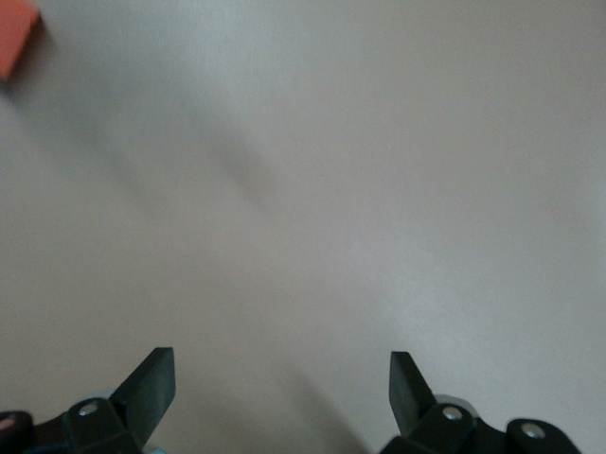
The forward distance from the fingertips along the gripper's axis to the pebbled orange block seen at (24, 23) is 14.8 cm.
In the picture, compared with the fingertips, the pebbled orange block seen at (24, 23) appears higher.
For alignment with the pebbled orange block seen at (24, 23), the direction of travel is left.
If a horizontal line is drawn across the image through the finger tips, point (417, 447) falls below it.
